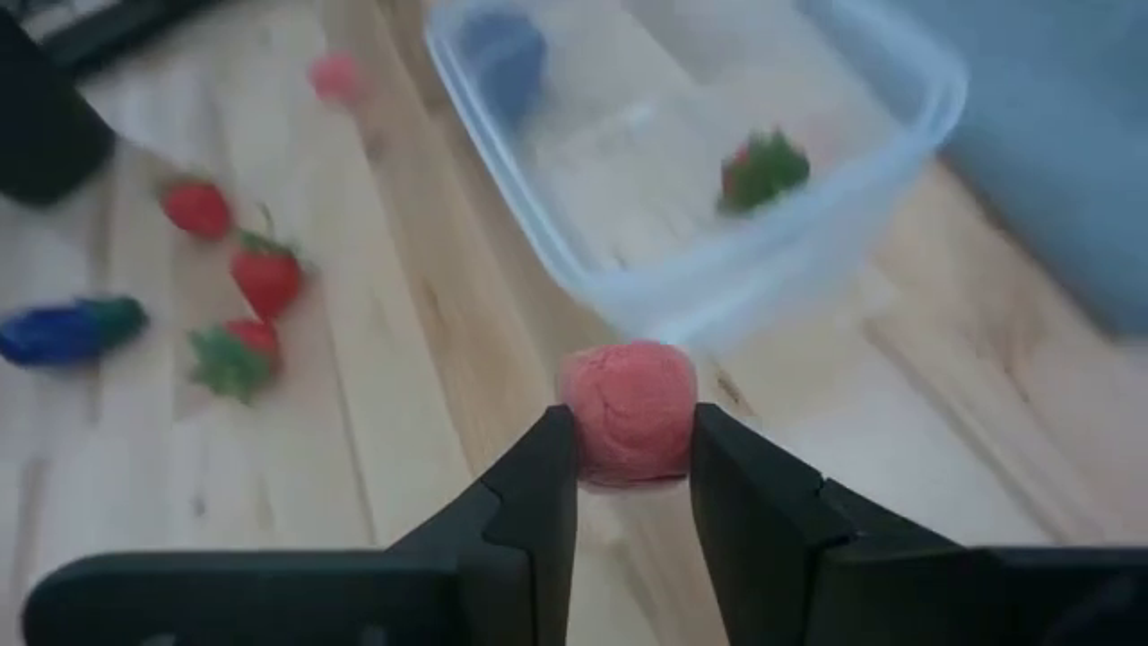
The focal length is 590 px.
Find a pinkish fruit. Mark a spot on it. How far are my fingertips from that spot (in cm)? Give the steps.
Where the fingertips would meet: pixel (634, 426), depth ~ 10.9 cm
Pinkish fruit: pixel (628, 413), depth ~ 10.2 cm
Forward = object depth - fingertip depth = 10.2 - 10.9 = -0.7 cm
Right of the fingertips ~ -0.2 cm
Down from the fingertips ~ -0.3 cm
Straight-line distance = sqrt(forward**2 + right**2 + down**2) = sqrt((-0.7)**2 + (-0.2)**2 + (-0.3)**2) = 0.8 cm
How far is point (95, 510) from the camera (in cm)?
27.0
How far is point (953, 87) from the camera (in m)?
0.147
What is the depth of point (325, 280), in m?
0.302
